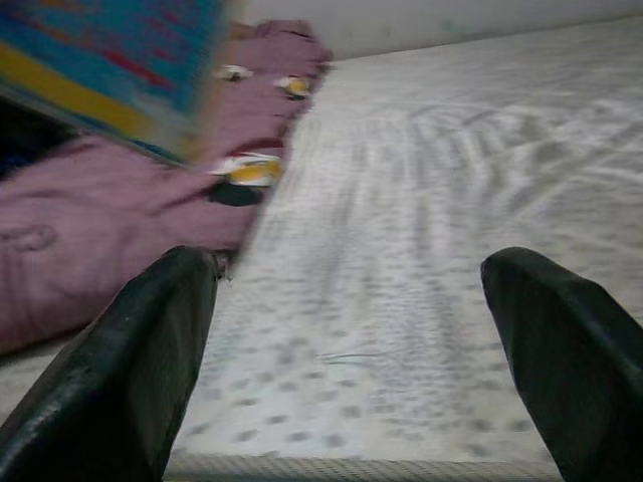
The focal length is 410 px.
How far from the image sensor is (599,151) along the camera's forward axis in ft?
1.472

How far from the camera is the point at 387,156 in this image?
53.6cm

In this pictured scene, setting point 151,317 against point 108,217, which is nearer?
point 151,317

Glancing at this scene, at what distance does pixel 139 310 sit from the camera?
0.217 feet

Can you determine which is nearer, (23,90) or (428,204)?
(23,90)

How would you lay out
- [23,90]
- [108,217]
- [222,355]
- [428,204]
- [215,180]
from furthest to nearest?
[215,180] → [428,204] → [108,217] → [222,355] → [23,90]

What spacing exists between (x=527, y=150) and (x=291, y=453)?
435mm

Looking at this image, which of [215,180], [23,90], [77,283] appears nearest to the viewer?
[23,90]

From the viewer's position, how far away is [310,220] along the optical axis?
0.416 m

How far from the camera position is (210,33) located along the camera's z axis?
0.261 meters

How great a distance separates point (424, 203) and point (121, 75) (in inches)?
11.17

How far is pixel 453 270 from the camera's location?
30.6 centimetres

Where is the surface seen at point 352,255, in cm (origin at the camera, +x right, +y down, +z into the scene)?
(2.7, 1.5, 34.8)

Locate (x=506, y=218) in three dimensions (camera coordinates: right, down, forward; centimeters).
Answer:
(16.4, -1.7, 35.9)

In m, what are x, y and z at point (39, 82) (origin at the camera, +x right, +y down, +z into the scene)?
(-0.138, -0.077, 0.204)

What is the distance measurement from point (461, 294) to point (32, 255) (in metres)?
0.309

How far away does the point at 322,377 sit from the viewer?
24.1cm

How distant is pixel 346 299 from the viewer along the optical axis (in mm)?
298

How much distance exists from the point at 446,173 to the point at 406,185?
50 mm

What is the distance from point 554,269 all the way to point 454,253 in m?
0.250

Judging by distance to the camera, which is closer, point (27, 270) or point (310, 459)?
point (310, 459)

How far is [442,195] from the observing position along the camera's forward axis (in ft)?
1.365

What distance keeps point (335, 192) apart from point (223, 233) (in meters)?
0.142
